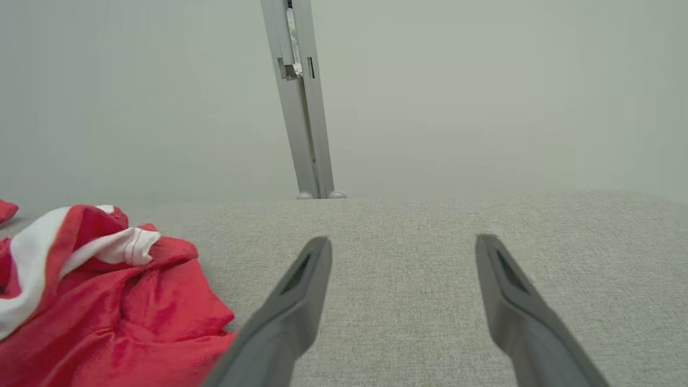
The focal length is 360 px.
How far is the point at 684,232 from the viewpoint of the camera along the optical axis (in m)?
0.312

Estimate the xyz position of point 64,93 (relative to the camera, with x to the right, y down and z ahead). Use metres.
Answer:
(-0.536, -0.192, 0.757)

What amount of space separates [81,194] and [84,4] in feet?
1.299

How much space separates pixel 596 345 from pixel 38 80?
0.979m

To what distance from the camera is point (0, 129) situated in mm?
813

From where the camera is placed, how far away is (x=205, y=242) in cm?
36.9

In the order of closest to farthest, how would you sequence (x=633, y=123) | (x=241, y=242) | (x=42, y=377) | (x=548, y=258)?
(x=42, y=377)
(x=548, y=258)
(x=241, y=242)
(x=633, y=123)

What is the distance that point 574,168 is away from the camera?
0.670 meters

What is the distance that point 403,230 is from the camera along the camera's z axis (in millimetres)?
354

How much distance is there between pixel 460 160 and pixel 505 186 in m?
0.111

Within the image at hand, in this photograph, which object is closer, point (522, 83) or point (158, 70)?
point (522, 83)

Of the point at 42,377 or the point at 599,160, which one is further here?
the point at 599,160

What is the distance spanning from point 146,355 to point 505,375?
0.680 feet

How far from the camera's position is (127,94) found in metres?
0.739

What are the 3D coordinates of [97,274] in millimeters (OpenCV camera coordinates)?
(-156, 52, 243)

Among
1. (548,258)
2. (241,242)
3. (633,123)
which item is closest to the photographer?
(548,258)

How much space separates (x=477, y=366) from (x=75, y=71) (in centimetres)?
85.5

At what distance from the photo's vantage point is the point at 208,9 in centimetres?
65.4

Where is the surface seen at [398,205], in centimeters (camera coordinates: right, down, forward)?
(6.4, 1.3, 40.8)

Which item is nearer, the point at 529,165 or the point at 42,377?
the point at 42,377

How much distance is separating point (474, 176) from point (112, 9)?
2.372 feet

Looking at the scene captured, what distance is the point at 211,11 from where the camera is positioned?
0.654 m

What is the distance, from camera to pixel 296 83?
688 millimetres
